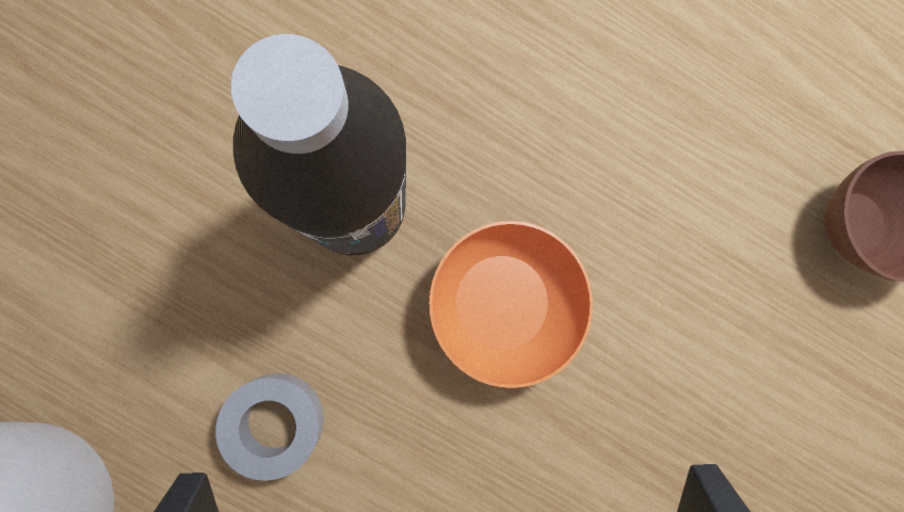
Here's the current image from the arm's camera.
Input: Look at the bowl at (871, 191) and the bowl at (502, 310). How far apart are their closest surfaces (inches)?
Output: 6.4
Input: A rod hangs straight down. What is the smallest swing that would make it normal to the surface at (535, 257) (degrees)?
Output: 44
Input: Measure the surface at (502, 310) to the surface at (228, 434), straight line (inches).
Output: 6.9
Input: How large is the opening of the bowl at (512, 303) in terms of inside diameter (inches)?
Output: 3.6
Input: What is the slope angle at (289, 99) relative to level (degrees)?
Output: 0
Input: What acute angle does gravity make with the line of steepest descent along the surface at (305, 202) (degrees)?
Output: 28
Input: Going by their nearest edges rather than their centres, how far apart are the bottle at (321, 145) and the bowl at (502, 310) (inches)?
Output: 1.3
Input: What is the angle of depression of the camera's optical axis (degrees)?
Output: 83
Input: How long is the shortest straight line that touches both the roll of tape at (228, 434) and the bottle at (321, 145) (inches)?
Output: 3.1
